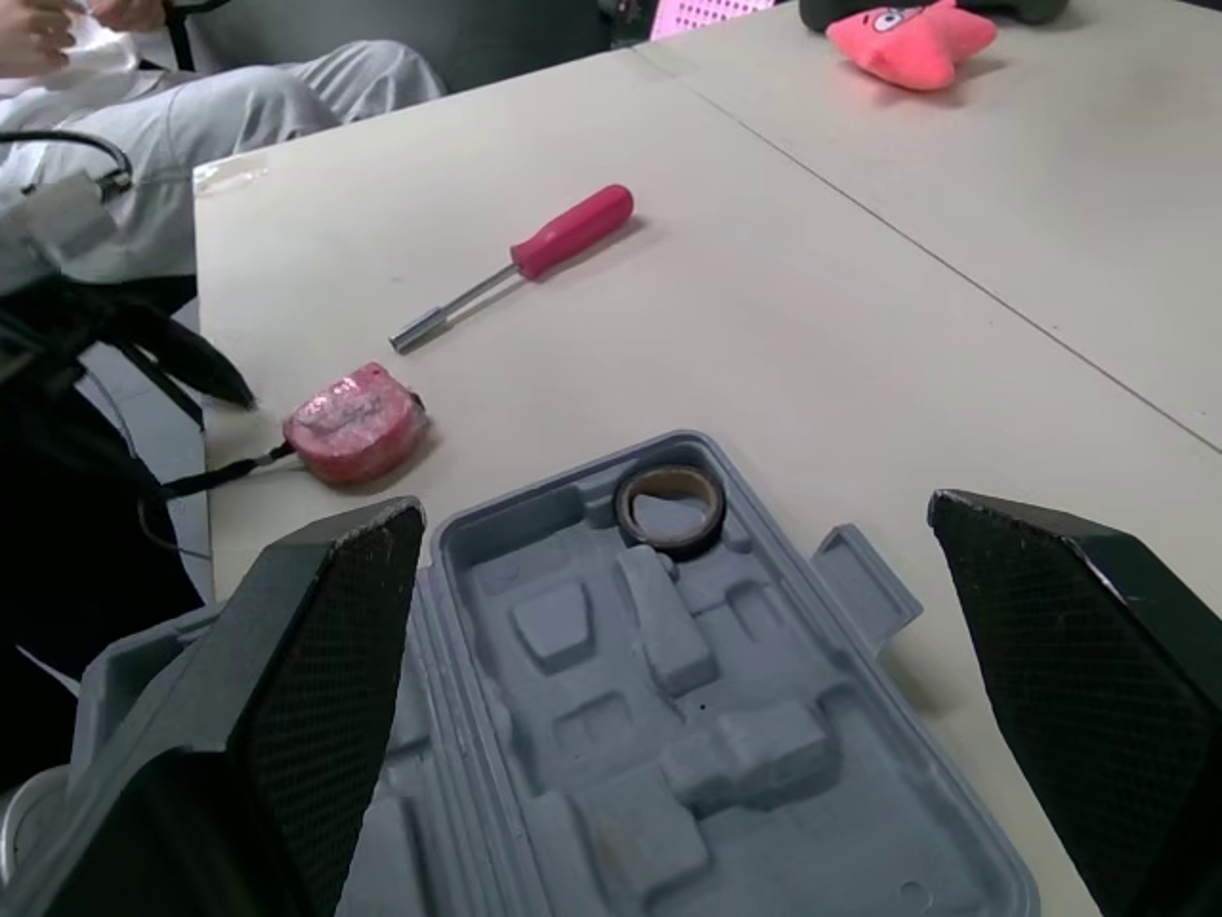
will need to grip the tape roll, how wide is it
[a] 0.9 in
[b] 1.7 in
[b] 1.7 in

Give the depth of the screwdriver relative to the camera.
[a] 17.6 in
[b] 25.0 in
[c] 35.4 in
[a] 17.6 in

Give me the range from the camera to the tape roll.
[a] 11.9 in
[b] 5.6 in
[a] 11.9 in

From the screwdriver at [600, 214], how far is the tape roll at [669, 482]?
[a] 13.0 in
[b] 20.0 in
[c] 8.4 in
[c] 8.4 in

